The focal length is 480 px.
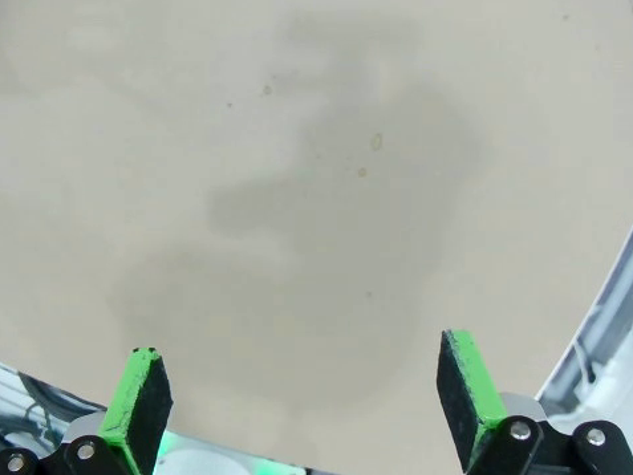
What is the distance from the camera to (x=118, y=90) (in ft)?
0.957

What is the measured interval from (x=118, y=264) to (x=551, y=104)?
33.2cm

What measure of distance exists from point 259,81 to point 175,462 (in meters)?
0.478

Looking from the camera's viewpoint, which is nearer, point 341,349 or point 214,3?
point 214,3

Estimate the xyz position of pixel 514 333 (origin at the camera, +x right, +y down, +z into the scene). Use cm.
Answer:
(16.2, 7.8, 36.6)

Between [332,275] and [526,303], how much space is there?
0.158 meters

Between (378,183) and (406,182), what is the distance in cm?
1.9

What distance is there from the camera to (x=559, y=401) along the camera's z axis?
1.448 meters

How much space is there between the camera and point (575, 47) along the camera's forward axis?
28.9cm

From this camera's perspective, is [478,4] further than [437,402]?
No

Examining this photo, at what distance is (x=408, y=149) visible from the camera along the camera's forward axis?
0.312 m

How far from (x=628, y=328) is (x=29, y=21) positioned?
1719mm

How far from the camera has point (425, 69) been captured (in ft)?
0.967

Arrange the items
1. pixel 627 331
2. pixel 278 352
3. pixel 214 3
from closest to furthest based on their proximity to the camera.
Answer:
1. pixel 214 3
2. pixel 278 352
3. pixel 627 331

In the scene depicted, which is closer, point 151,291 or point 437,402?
point 151,291

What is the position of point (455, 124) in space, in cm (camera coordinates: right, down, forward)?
(9.3, -7.6, 30.7)

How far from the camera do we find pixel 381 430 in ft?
1.291

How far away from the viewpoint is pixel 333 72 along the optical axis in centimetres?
29.4

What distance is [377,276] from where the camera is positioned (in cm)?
34.3

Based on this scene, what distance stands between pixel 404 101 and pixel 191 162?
145 millimetres

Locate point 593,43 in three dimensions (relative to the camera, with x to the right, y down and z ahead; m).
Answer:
(0.201, -0.140, 0.288)

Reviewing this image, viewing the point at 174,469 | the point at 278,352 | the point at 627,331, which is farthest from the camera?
the point at 627,331

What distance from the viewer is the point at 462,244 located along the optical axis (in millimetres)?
337
